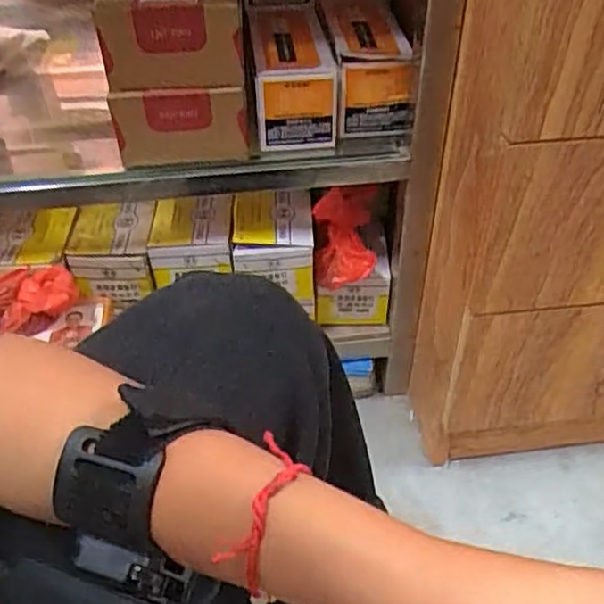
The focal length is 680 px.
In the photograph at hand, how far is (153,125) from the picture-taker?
57.0 cm

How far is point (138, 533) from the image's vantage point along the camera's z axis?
0.220 m

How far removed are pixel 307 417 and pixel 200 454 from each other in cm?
9.5

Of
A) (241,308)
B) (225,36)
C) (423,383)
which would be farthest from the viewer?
(423,383)

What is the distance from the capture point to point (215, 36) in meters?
0.524

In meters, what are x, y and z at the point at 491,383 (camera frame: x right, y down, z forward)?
(0.184, 0.079, 0.658)

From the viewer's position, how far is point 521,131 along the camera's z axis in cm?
47.8

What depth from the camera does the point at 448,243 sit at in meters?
0.630

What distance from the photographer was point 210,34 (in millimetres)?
526

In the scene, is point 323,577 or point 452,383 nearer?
point 323,577

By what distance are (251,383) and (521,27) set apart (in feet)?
1.025

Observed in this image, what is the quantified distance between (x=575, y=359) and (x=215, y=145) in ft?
1.271

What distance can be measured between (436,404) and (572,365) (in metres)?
0.147

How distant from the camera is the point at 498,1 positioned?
1.535 ft

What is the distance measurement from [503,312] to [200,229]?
31.4 cm

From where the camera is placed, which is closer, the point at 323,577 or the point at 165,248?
the point at 323,577

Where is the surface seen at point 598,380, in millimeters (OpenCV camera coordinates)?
(292, 77, 664)

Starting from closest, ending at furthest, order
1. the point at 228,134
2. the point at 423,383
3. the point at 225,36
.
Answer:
the point at 225,36
the point at 228,134
the point at 423,383

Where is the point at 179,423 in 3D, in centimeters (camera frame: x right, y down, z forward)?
(-4.0, 3.9, 22.0)

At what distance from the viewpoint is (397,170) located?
2.089 ft

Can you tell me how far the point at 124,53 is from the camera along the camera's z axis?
53.0 cm

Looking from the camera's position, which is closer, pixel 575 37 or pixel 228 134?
pixel 575 37

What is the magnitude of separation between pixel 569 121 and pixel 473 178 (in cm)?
10.7
